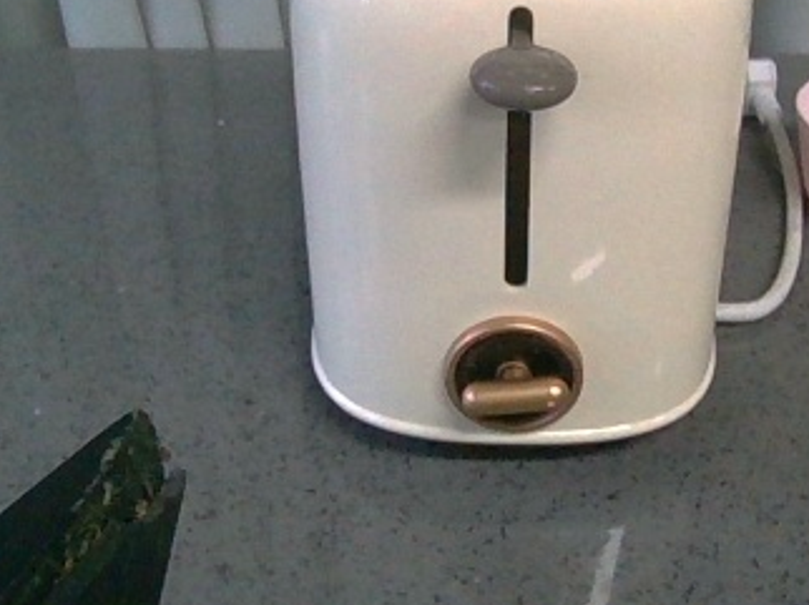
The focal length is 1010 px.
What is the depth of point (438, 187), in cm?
26.5
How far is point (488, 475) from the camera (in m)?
0.314
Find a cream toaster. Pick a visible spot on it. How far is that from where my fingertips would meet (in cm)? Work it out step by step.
Where the fingertips would meet: pixel (562, 426), depth ≈ 10.2 cm
Cream toaster: pixel (521, 64), depth ≈ 22.6 cm
Forward = object depth - fingertip depth = 22.6 - 10.2 = 12.4 cm
Right of the fingertips ≈ 0.2 cm
Down from the fingertips ≈ -5.5 cm
Straight-line distance = √(forward² + right² + down²) = √(12.4² + 0.2² + (-5.5)²) = 13.6 cm
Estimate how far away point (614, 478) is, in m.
0.313
